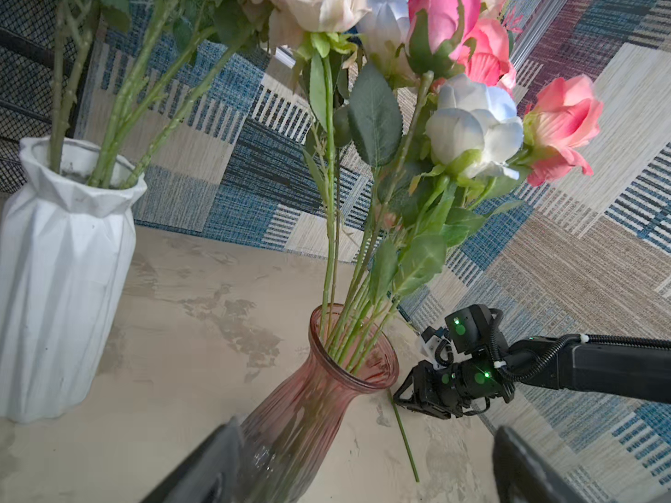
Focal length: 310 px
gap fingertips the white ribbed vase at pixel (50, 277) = 26.6 cm
